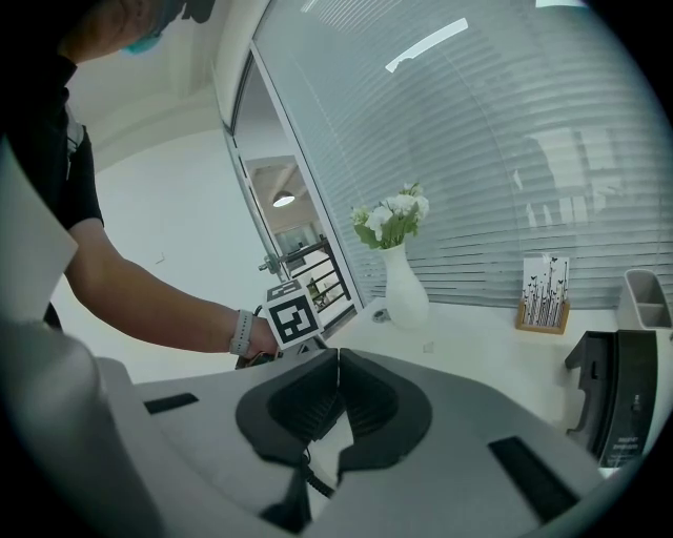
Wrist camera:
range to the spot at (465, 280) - 335 mm
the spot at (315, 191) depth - 581 mm
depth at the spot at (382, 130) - 316 mm
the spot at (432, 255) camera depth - 377 mm
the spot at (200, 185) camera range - 1031 mm
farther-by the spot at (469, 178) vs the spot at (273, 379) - 180 mm
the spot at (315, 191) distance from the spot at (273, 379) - 630 mm
